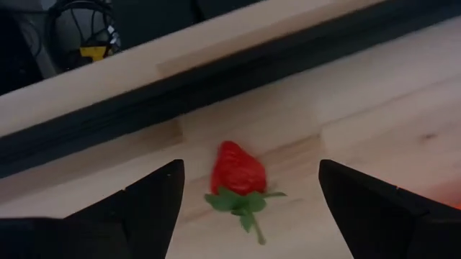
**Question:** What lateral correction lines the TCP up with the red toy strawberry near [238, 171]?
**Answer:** Left: 0.7 cm

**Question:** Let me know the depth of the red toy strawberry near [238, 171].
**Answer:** 11.7 cm

